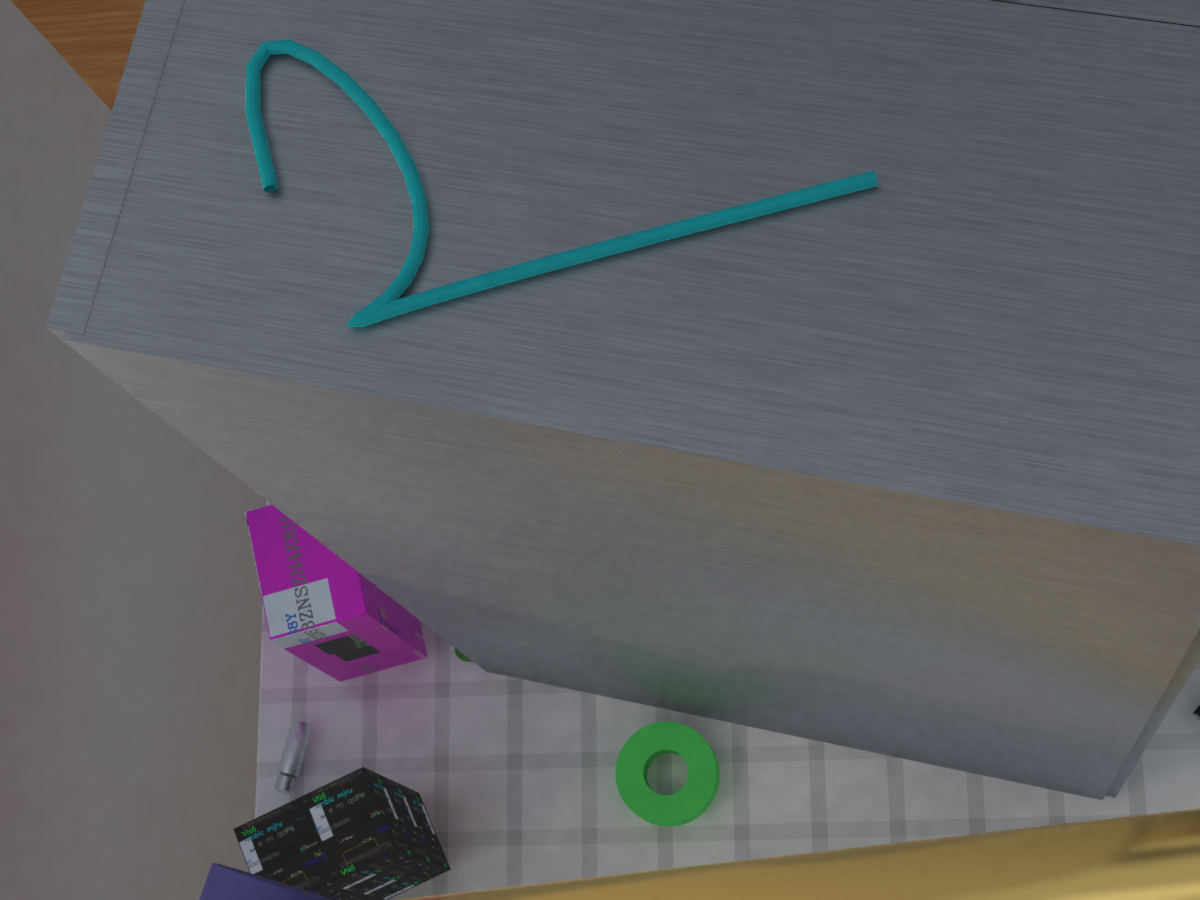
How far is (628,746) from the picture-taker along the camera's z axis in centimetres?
147.8

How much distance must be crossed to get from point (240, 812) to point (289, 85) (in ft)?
4.515

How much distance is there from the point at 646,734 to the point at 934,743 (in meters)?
0.224

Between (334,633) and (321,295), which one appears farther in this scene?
(334,633)

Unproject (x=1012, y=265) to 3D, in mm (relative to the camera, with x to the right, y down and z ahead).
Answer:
(149, -67, 755)

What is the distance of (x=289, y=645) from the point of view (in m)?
1.413

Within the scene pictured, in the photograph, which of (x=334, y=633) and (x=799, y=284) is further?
(x=334, y=633)

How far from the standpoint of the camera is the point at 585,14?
31.94 inches

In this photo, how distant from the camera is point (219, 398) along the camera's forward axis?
2.781 ft

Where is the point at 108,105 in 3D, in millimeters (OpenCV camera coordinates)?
(-646, -453, 2749)

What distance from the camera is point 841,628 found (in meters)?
1.028

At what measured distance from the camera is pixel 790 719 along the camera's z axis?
1399 millimetres

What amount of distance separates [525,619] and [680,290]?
49.6 centimetres

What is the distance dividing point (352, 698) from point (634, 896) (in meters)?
0.492

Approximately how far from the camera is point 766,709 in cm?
137.8

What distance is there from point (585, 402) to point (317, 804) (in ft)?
2.214

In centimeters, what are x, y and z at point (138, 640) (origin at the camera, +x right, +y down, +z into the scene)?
(-40.7, 16.8, 184.3)

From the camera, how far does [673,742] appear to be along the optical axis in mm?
1474

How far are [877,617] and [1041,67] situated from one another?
0.991ft

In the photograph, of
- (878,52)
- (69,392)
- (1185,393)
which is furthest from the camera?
(69,392)

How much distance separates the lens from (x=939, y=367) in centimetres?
74.9

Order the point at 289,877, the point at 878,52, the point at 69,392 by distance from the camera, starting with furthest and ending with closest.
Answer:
1. the point at 69,392
2. the point at 289,877
3. the point at 878,52

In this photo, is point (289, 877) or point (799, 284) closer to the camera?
point (799, 284)
